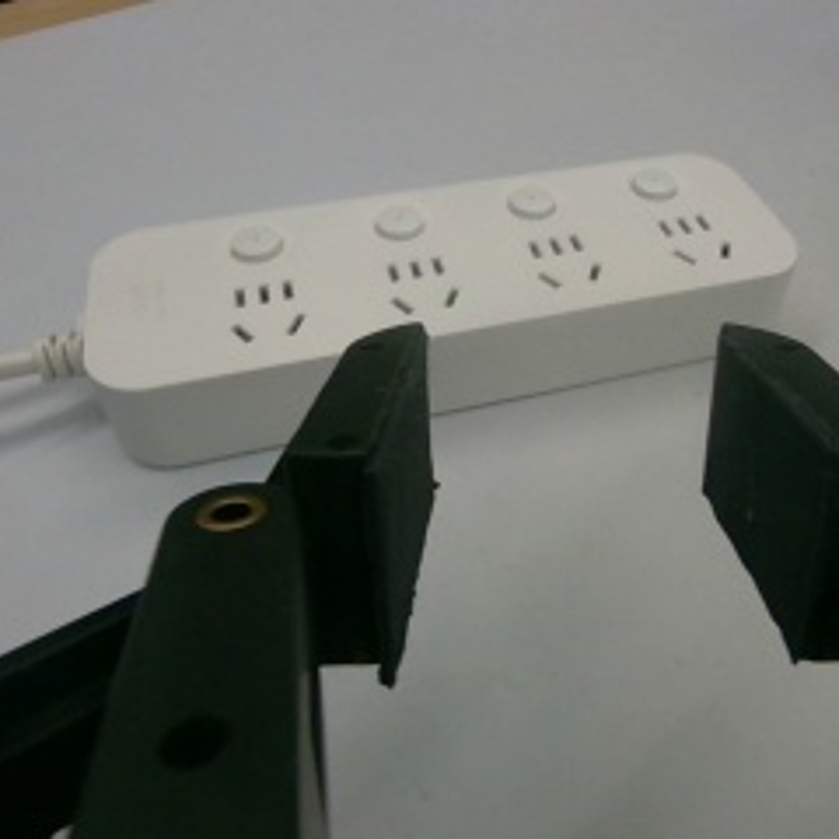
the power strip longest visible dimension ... 200 millimetres
